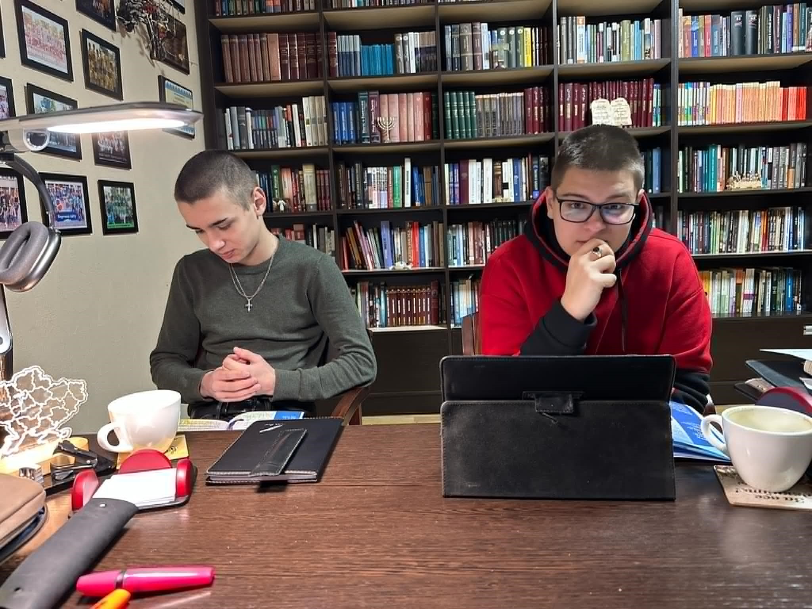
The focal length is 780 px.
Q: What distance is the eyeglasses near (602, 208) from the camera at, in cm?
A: Approximately 131.5 centimetres.
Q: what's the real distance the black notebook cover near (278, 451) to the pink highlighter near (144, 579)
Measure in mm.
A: Roughly 298 millimetres in a straight line.
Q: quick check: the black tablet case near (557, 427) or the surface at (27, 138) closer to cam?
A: The nearer one is the black tablet case near (557, 427).
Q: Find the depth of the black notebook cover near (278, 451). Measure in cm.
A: Approximately 105.7 centimetres.
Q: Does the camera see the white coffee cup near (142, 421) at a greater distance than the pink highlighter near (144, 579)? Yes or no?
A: yes
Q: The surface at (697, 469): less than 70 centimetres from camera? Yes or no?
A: no
